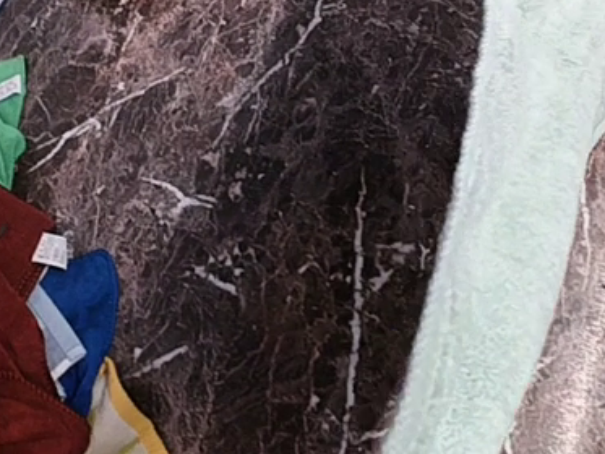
Of the two, pixel (357,13) and pixel (599,399), which is closest to the camera?
A. pixel (599,399)
B. pixel (357,13)
A
Please report the distance between the lens and pixel (403,143).
A. 192 millimeters
B. 418 millimeters
B
Please compute the straight-line distance between pixel (229,153) and pixel (403,143).
A. 83 millimeters
B. 136 millimeters
C. 51 millimeters
D. 31 millimeters
B
How far is pixel (229,153) from where the picture was taken?
A. 439 millimeters
B. 253 millimeters
C. 763 millimeters
A
What's the depth to pixel (419,85)?
A. 431 millimeters
B. 288 millimeters
A
How far is pixel (180,320) from where the picture was taken?
A. 149 millimeters
B. 245 millimeters
C. 404 millimeters
C
What is the depth value of pixel (351,304)?
A. 387 millimeters
B. 225 millimeters
C. 665 millimeters
A
